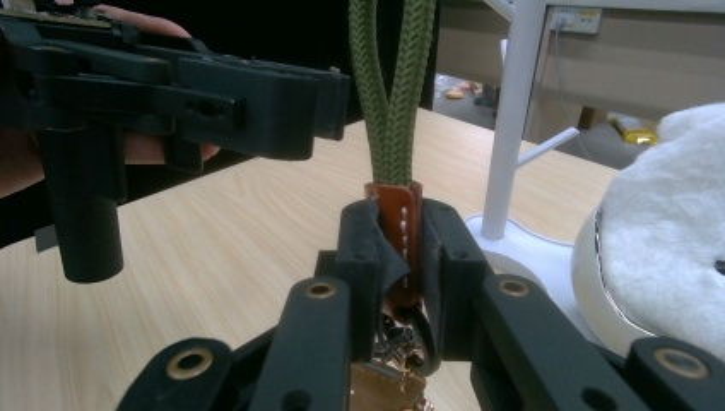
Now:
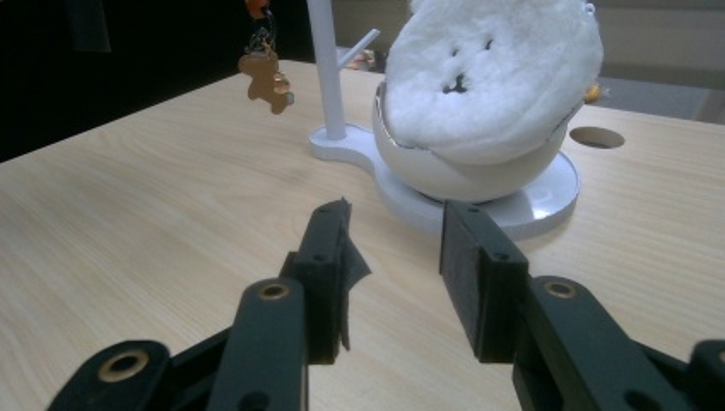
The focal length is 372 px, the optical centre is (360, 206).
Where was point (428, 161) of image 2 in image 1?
hidden
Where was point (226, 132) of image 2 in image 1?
[359, 197]
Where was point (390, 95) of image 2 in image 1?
[610, 236]
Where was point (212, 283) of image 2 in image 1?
out of view
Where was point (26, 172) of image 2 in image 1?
[169, 211]
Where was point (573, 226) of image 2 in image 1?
out of view
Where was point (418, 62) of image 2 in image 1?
[664, 207]
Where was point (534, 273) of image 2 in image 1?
out of view
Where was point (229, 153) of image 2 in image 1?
hidden
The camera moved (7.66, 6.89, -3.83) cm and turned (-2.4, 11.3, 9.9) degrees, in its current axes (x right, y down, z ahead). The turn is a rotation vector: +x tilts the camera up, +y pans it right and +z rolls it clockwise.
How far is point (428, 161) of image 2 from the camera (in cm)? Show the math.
Same point in image 1: hidden, so can't triangulate
Depth by eye ≈ 23.6 cm
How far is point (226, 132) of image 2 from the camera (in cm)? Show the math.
Same point in image 1: (359, 197)
Lens distortion: small
Without the rotation = (359, 197) rotated by (2.4, -11.3, -9.9) degrees = (282, 188)
Shift in x = 282 − 226 = 56 px
Pixels from centre = 282 − 360 = -78 px
Depth = (focal length × move right − pixels from centre × move ahead) ÷ shift = (372 × 7.66 − (-78) × (-3.83)) ÷ 56 = (2849.52 − 298.74) ÷ 56 = 2550.78 ÷ 56 = 45.5 cm
